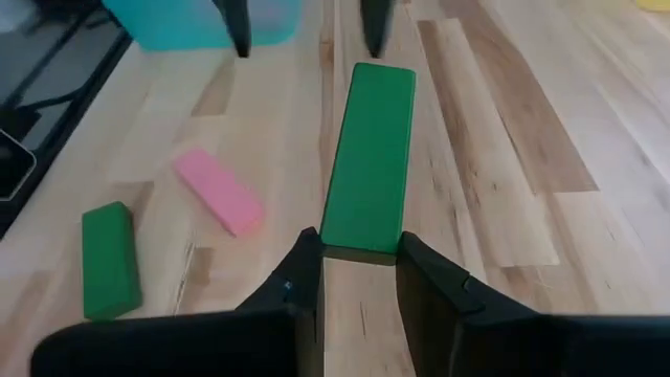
Q1. If the pink block at (233, 204) drifted to the left in the image, would it gain clearance from the green block at (112, 293)?
A1. no

Q2. To centre the pink block at (233, 204) in the photo, should the camera be panned left or right?
A2. left

